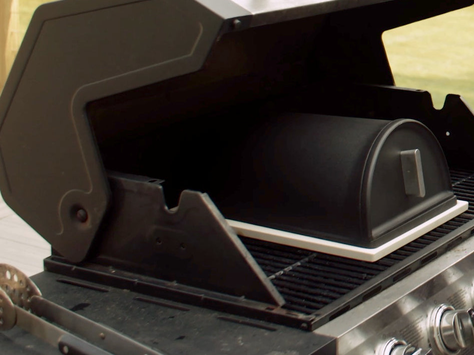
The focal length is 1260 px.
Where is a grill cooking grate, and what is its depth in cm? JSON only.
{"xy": [349, 275], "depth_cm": 192.6}
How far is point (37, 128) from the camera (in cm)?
192.2
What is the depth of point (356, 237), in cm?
196.2
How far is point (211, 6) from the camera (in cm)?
174.7
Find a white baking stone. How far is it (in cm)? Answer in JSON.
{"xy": [346, 247], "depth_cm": 195.9}
